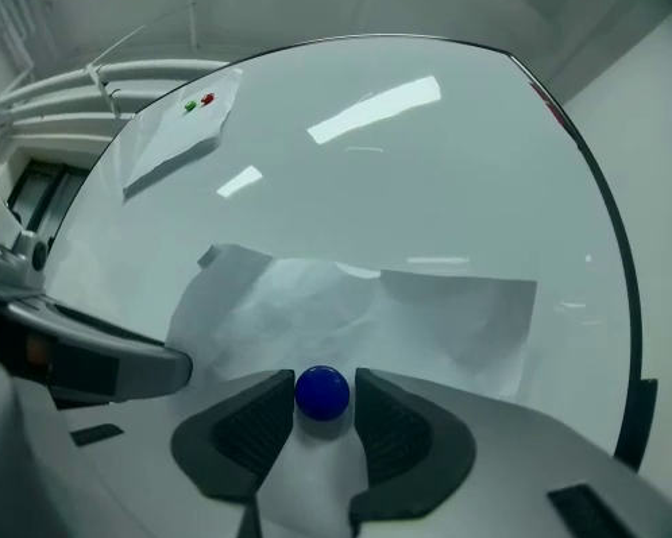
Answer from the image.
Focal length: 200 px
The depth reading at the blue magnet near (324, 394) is 3.7 in.
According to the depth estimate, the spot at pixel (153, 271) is 6.0 in from the camera.
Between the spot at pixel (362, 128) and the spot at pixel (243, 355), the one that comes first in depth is the spot at pixel (243, 355).
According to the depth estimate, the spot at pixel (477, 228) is 4.7 in from the camera.
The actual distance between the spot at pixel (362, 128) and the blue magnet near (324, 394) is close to 8.3 in.
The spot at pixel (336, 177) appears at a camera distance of 5.9 in.
